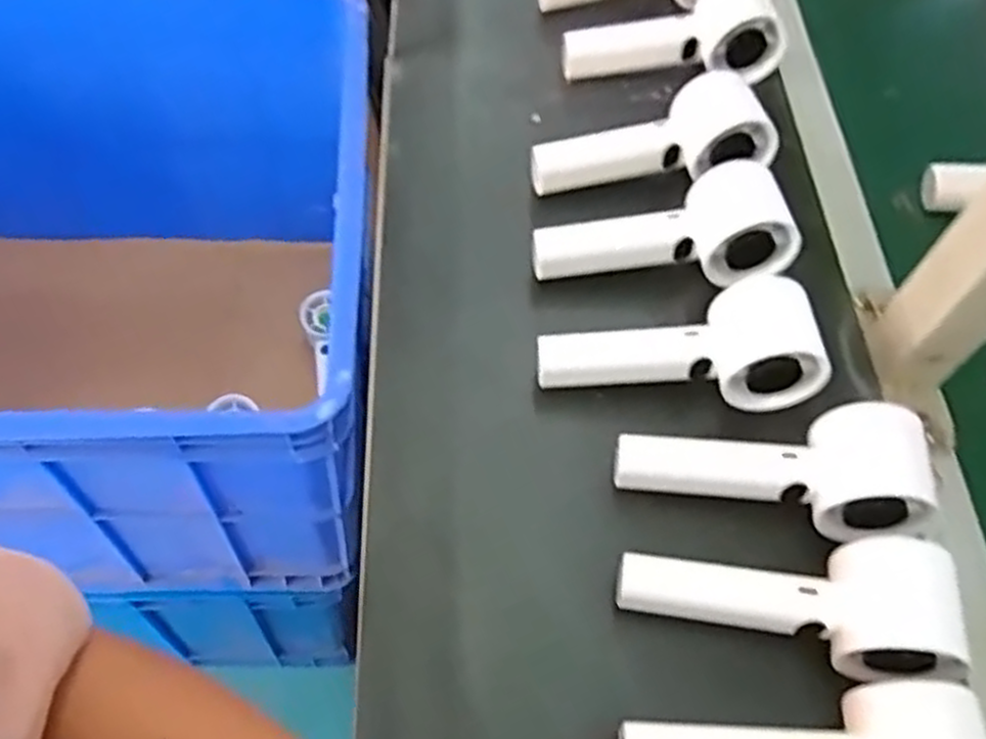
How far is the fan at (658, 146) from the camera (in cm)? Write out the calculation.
Edges: (531, 161), (768, 114)
Real size ≈ 16.3 cm
Size in pixels = √((768 − 531)² + (161 − 114)²) = 242 px
Focal length ≈ 800 px
Distance from the camera = focal length × real size / size in pixels = 800 × 16.3 / 242 = 53.9 cm
